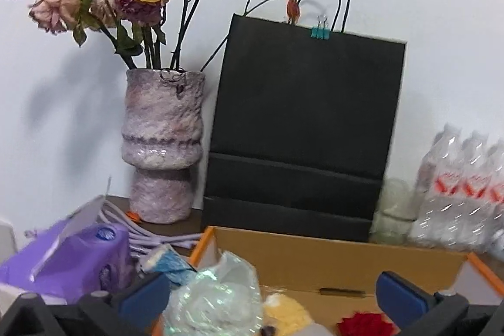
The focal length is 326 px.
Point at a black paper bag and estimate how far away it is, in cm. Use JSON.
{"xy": [303, 133], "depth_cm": 44.5}
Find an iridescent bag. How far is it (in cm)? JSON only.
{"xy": [212, 309], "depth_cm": 18.7}
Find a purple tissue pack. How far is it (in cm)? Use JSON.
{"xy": [68, 268], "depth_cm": 23.3}
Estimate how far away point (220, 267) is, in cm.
20.0
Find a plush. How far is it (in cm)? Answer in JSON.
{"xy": [286, 312], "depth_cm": 26.2}
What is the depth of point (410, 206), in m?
0.552
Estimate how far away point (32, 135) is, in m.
0.579
